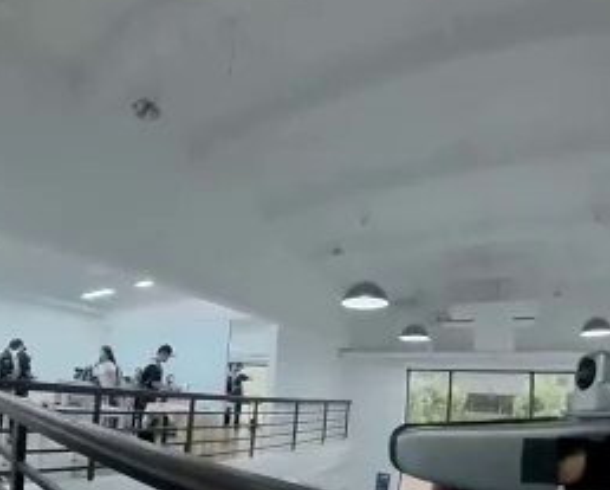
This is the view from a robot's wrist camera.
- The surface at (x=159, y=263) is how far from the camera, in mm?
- 3503 mm
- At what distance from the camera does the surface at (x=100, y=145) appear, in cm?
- 297.9 cm
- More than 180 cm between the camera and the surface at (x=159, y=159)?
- yes
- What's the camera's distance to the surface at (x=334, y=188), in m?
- 4.575 m
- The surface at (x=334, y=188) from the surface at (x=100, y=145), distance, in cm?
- 270.1 cm
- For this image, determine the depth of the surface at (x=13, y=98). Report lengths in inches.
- 89.3 in
